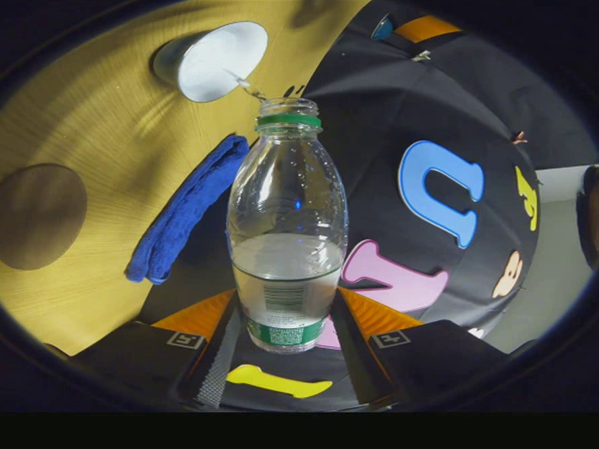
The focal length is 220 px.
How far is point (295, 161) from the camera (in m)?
0.098
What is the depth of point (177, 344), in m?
0.069
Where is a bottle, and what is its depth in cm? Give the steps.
Pixel: (287, 224)
Endpoints: (226, 225), (347, 225)
Size in pixels = 347 - 226 = 121 px
Real size: about 5.9 cm
Depth = focal length * real size / size in pixels = 220 * 5.9 / 121 = 10.7 cm
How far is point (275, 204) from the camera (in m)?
0.098
